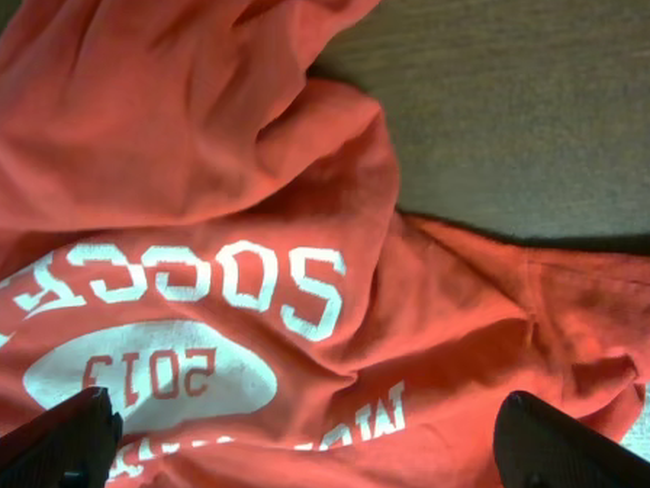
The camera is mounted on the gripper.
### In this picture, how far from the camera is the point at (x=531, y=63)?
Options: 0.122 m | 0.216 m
0.216 m

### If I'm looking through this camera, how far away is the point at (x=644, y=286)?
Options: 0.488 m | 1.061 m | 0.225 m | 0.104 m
0.225 m

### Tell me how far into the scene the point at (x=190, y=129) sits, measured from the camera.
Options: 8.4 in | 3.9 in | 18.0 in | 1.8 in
8.4 in

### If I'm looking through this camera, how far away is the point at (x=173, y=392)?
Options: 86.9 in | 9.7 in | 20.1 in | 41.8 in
9.7 in

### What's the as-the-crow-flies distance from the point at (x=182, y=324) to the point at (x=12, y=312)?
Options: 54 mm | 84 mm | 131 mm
84 mm

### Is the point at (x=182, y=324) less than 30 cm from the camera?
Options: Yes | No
Yes

